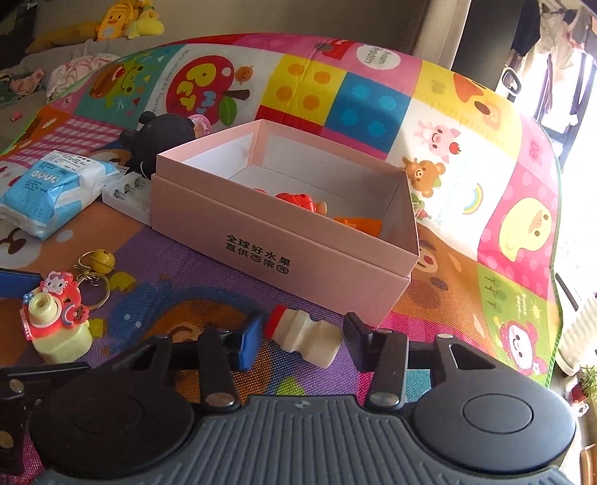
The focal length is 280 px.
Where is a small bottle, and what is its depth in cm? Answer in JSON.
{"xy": [318, 341], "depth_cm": 15.0}
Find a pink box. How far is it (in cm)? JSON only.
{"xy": [206, 201], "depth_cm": 17.7}
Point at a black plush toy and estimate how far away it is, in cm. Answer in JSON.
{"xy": [164, 132], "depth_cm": 23.9}
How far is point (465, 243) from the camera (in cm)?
38.5
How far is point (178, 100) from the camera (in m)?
0.365
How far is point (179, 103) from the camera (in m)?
0.366
